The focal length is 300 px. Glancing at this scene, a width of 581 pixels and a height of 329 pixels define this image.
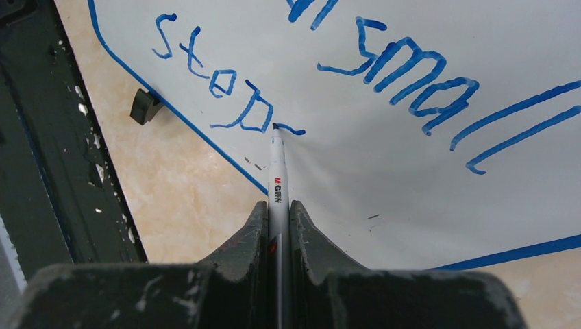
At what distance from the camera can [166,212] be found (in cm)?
27.2

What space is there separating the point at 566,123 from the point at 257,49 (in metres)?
0.130

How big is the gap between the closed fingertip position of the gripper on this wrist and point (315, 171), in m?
0.045

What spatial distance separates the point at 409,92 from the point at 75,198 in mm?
301

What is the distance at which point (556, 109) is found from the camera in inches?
3.81

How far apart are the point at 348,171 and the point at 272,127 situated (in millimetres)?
53

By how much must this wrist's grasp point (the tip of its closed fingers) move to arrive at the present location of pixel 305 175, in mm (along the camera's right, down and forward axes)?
(14, -14, 46)

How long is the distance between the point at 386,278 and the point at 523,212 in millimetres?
128

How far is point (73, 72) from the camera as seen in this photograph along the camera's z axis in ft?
0.887

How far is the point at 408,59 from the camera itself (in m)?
0.113

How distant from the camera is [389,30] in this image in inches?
4.37

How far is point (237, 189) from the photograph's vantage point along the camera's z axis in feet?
0.867

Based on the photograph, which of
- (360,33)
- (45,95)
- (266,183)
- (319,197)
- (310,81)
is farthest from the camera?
(45,95)

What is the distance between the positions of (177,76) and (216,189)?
10.4 cm

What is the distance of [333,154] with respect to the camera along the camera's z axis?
0.168m

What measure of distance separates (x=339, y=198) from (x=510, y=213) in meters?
0.089

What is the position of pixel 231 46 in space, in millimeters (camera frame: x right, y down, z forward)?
(-32, -65, 161)

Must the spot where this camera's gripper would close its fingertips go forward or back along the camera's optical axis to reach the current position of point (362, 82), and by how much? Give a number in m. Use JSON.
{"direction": "back", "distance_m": 0.019}

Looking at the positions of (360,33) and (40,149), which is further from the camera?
(40,149)

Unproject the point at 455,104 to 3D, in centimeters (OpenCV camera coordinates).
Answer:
(6.4, -2.4, 11.4)

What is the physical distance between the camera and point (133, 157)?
271mm

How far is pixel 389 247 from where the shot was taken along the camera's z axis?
192 millimetres

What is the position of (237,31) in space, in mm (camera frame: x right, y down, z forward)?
(-27, -69, 152)

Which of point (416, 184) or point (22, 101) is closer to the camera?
point (416, 184)

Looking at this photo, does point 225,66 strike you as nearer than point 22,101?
Yes

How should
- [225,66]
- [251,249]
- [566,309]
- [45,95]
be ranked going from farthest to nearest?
[45,95] → [566,309] → [225,66] → [251,249]

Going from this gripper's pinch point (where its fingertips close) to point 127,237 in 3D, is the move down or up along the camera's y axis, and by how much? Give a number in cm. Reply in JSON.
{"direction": "down", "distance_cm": 4.6}
